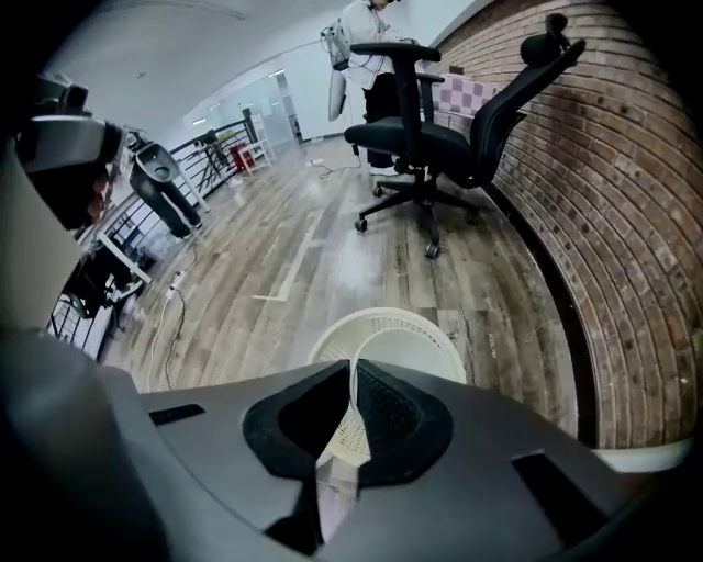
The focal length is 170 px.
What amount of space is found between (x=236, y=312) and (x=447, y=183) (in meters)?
1.634

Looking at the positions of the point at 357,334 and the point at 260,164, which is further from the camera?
the point at 260,164

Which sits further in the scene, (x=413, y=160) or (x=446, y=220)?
(x=446, y=220)

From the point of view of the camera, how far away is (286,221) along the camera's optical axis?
1.062 meters

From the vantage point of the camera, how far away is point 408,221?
2.839 ft

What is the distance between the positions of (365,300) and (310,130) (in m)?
4.208

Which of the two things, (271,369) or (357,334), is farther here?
(271,369)

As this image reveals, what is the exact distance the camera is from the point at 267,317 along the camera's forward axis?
639mm

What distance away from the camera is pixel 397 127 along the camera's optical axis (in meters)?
0.433

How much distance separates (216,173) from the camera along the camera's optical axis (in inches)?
91.86

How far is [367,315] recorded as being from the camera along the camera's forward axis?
12.71 inches

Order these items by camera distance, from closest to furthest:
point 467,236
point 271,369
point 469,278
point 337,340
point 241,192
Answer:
point 337,340, point 271,369, point 469,278, point 467,236, point 241,192

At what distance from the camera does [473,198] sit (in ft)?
3.104

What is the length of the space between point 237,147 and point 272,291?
364.4cm

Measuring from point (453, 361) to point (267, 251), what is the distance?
979 mm

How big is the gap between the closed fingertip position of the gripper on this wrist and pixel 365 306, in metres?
0.506

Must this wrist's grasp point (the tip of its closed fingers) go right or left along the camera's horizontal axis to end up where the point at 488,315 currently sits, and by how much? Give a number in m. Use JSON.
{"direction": "right", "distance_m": 0.503}

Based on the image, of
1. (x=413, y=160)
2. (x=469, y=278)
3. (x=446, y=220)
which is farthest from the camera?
(x=446, y=220)

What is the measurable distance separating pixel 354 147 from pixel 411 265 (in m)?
1.479

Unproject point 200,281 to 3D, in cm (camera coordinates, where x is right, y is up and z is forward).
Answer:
(-99.0, -1.5, 85.7)

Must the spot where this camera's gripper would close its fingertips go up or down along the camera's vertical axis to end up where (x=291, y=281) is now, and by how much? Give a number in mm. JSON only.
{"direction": "up", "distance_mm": 43}

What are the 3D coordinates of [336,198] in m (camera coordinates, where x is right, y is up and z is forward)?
(-0.118, 0.594, 1.139)

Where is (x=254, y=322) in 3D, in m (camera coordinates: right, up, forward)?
(-0.420, -0.183, 0.636)

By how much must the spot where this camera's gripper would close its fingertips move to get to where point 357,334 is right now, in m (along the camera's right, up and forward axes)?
(0.017, -0.064, 0.235)

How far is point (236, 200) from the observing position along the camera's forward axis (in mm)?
1601

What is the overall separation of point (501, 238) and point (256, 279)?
130.7 centimetres

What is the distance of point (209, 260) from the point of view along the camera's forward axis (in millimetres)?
974
